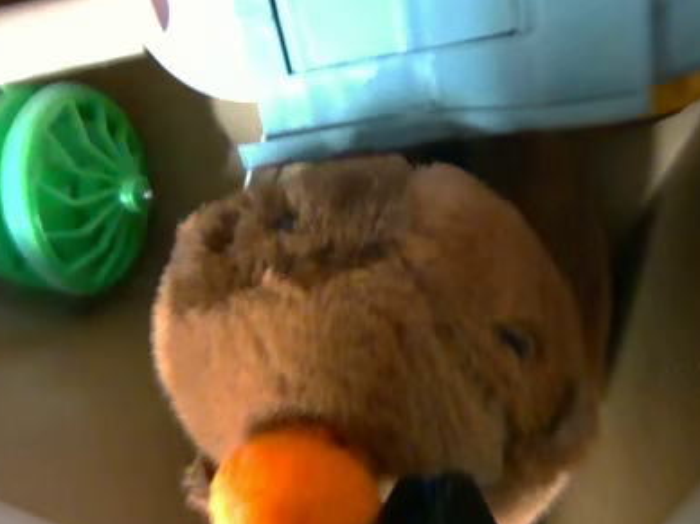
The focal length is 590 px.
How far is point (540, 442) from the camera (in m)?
0.097
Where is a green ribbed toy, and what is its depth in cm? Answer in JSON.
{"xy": [40, 186], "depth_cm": 12.4}
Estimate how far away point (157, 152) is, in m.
0.167
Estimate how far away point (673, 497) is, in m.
0.092
